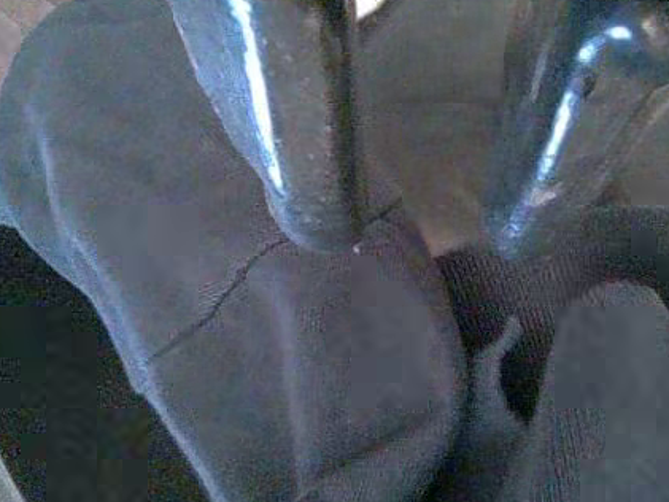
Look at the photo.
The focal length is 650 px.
Estimate how far from the lens the spot at pixel (553,164) is. Measure in cm.
Approximately 6.9cm

In this photo, does the spot at pixel (588,113) lie less than 4cm from the point the shot was taken from?
Nope

Could you estimate how far the spot at pixel (494,394) is from the camera (cm)?
Approximately 10.5cm

depth from camera for the spot at pixel (571,221)
Measure in cm.
Approximately 8.1cm

If you measured straight from the spot at pixel (571,221) to the spot at pixel (628,478) with a ruler, what would you get (cm)?
Approximately 3.5cm

Which is farther away in this picture, the spot at pixel (515,296) or the spot at pixel (533,226)?
The spot at pixel (515,296)

Give the depth of the spot at pixel (628,478) relative to the camera. Measure in cm.
Approximately 8.1cm

